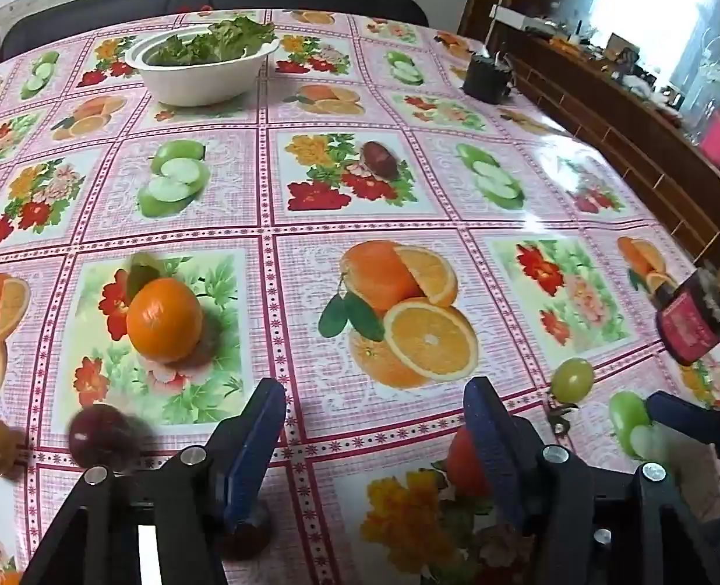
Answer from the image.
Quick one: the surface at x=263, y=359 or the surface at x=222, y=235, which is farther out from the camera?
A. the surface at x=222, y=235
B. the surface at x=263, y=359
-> A
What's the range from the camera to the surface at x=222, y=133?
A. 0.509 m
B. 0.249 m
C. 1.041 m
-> B
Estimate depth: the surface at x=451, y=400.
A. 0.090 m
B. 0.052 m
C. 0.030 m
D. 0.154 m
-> D
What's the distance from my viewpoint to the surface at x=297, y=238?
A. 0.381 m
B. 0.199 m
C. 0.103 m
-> B
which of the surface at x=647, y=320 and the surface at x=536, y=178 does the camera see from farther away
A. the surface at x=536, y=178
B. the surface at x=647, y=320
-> A
